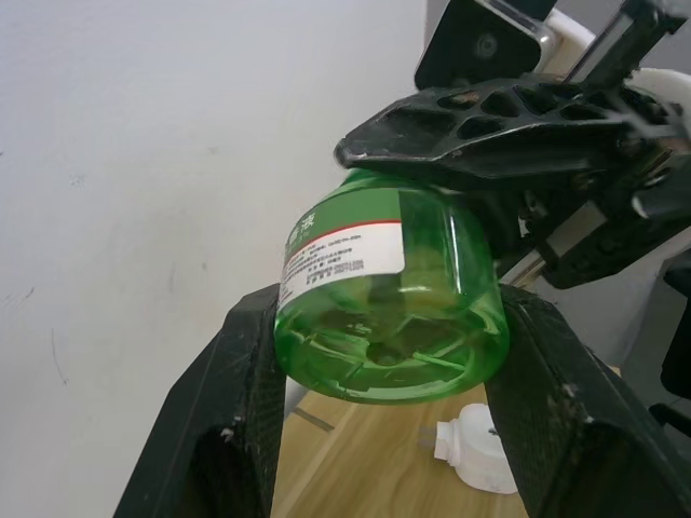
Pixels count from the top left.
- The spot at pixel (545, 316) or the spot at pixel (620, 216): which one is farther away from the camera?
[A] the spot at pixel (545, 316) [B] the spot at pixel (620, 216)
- B
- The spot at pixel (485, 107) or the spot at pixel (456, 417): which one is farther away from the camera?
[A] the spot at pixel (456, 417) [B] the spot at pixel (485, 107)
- A
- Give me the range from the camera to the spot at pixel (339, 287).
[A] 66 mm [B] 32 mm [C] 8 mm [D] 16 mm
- A
